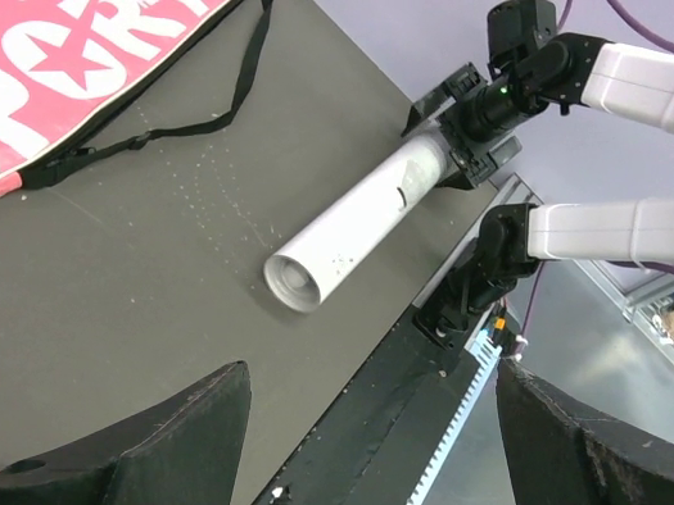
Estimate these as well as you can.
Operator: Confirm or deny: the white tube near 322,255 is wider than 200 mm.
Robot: nope
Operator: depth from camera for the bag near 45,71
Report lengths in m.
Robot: Somewhere near 0.466 m.
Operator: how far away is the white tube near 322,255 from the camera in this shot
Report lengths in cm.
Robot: Somewhere near 47.9 cm.
